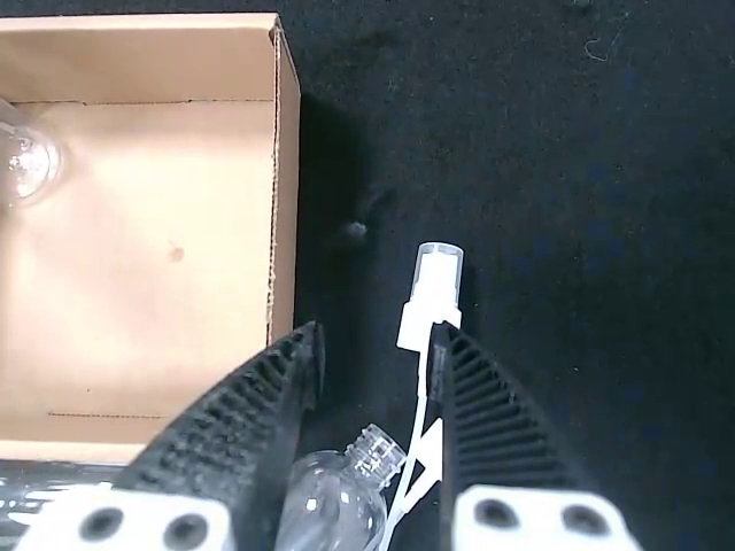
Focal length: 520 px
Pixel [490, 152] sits twenty-two centimetres from the camera.
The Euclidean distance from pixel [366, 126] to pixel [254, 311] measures nine centimetres.
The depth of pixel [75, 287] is twenty-two centimetres.
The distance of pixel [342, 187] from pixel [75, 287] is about twelve centimetres.
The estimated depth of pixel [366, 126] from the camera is twenty-two centimetres.
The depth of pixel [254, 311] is twenty-one centimetres.
